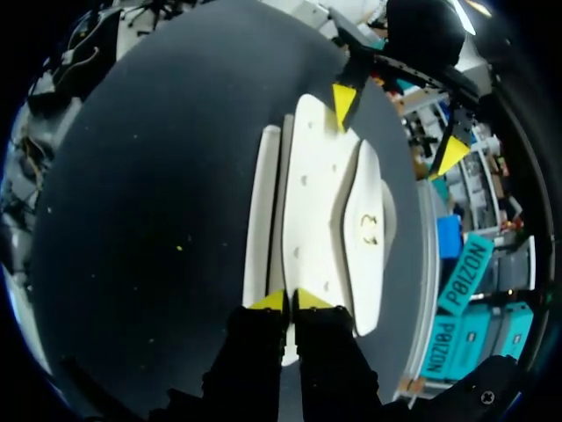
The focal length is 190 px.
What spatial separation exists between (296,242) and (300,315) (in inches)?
1.88

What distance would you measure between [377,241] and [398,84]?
1404 mm

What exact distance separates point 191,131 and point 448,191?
8.261 feet

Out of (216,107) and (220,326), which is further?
(216,107)

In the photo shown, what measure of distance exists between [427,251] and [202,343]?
893 mm

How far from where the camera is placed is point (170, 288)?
103 millimetres

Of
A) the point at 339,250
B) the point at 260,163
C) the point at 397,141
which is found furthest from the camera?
the point at 397,141

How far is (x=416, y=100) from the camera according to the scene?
2.228m

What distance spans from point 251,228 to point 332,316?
0.096 m

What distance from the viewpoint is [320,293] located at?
12.1 centimetres

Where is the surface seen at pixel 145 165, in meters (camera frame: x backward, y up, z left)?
(-0.103, 0.039, 0.107)

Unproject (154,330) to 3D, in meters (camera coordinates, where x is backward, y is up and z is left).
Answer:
(-0.088, -0.079, 0.095)

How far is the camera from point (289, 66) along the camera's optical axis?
0.215m

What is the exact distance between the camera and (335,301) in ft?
0.418

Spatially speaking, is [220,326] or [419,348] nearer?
[220,326]

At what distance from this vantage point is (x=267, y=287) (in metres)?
0.143

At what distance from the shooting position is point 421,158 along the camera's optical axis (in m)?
1.847

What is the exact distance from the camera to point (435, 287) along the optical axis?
594mm

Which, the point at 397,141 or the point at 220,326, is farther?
the point at 397,141

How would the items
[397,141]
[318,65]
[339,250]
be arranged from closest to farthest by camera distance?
1. [339,250]
2. [318,65]
3. [397,141]

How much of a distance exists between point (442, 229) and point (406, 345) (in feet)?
1.874

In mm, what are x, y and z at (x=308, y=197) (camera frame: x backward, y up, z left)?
(-124, 14, -12)

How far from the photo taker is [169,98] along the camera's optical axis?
11.5 centimetres
